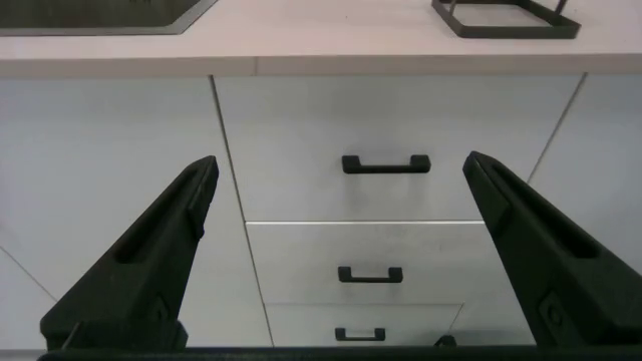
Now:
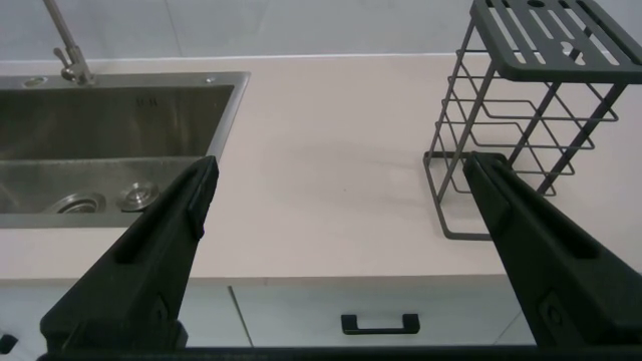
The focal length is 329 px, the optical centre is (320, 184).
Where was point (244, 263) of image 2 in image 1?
[229, 41]
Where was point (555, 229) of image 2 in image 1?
on the gripper
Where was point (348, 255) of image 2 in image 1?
[349, 38]
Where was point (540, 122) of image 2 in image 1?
out of view
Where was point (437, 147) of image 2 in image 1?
out of view
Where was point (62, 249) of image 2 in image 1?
[22, 37]
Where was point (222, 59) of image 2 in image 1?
out of view
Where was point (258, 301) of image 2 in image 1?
[246, 112]
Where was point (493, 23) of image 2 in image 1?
out of view
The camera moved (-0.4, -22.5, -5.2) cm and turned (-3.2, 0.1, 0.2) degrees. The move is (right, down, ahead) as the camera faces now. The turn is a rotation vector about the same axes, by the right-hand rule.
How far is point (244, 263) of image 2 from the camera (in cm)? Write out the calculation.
Same point in image 1: (229, 41)
Lens distortion: small
Without the rotation = (229, 41) rotated by (3.2, -0.1, -0.2) degrees = (225, 19)
Parallax in y = 19 - 263 = -244 px
Pixels from centre = 19 - 184 = -165 px
Depth = (focal length * move down - pixels from centre * move ahead) / parallax = (329 * (-22.5) - (-165) * (-5.2)) / (-244) = (-7402.5 - 858) / (-244) = -8260.5 / (-244) = 33.9 cm
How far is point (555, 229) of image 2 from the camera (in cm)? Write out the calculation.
Same point in image 1: it moves with the camera, so can't triangulate
Depth by eye ~ 8.9 cm
